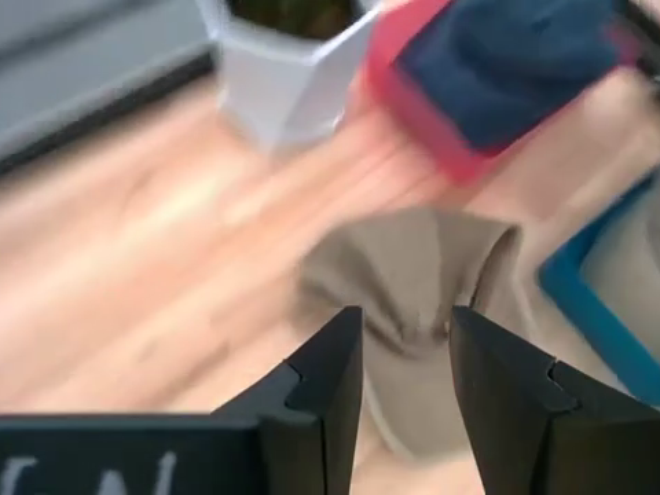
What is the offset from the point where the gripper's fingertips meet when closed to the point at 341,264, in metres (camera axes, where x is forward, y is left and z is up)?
(0.286, 0.008, 0.005)

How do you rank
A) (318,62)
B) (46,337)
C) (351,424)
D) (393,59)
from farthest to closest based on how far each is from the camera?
(393,59), (46,337), (318,62), (351,424)

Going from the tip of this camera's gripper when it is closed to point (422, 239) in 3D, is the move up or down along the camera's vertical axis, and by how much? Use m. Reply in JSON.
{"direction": "up", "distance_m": 0.027}

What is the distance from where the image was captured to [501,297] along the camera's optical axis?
37.1cm

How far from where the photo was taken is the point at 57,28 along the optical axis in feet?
1.600

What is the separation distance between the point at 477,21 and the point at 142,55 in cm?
34.4

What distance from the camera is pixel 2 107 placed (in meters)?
0.449

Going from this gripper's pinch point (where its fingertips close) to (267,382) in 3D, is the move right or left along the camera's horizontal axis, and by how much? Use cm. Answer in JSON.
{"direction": "left", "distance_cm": 2.9}

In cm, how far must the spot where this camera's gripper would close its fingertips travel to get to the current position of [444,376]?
28.8

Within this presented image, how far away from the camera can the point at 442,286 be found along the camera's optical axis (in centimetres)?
39.2

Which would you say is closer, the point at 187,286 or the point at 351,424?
the point at 351,424

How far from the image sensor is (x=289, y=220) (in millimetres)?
436

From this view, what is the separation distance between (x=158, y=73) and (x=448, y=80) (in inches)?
11.44

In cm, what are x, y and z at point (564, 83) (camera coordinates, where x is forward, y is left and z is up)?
(40.0, -22.1, 15.5)

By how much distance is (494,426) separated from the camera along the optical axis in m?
0.076

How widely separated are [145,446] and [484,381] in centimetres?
6.2

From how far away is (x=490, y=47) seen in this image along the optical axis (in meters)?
0.406

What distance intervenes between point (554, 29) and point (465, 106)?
10.2cm

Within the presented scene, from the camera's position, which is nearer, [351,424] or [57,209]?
[351,424]

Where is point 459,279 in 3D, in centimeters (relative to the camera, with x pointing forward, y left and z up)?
(39.6, -11.9, -2.9)

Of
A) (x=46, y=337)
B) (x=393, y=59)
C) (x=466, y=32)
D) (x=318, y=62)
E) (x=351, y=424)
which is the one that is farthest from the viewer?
(x=393, y=59)

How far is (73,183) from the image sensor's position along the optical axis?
43.2 cm

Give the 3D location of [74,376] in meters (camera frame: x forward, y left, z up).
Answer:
(0.377, 0.206, -0.105)

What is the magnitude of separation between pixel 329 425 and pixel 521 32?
16.59 inches

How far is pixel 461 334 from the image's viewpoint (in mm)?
92

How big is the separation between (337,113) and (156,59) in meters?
0.201

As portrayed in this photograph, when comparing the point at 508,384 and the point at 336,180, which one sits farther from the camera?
the point at 336,180
